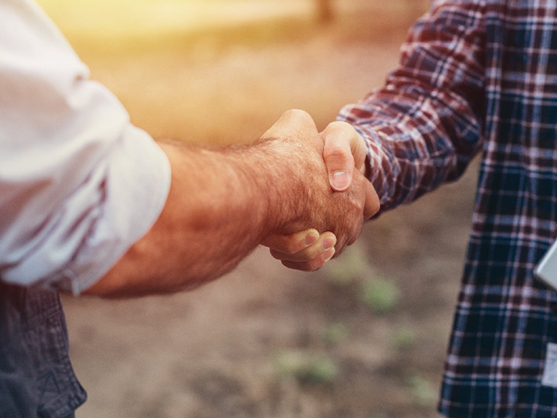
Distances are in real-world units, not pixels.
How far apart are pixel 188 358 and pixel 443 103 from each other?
10.6ft

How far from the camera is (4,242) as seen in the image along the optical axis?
38.0 inches

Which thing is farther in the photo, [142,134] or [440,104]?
[440,104]

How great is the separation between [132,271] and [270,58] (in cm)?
1406

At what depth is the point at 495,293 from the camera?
6.53 ft

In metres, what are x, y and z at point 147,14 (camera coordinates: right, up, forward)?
(-3.68, 5.47, 21.22)

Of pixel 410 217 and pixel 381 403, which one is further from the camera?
pixel 410 217

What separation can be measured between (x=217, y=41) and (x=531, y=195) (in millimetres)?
15285

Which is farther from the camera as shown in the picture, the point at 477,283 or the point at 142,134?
the point at 477,283

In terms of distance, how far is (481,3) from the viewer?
2.00 metres

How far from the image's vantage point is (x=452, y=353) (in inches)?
80.1

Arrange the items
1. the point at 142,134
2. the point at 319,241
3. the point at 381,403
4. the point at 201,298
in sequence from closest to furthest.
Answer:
the point at 142,134 → the point at 319,241 → the point at 381,403 → the point at 201,298

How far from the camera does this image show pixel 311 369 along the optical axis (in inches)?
182

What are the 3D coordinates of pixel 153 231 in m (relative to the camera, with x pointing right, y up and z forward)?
(-0.18, -0.03, 1.09)

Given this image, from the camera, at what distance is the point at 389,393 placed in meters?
4.48

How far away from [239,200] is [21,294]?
368 mm

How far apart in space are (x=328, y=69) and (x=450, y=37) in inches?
494

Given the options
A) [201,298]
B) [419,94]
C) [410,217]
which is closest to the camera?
[419,94]

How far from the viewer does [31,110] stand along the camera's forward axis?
94 cm

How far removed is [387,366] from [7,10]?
4.14 metres

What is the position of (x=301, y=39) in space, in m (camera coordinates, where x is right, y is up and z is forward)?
(0.55, 3.93, 17.39)

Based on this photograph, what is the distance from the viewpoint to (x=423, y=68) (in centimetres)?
208

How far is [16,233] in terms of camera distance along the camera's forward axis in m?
0.97
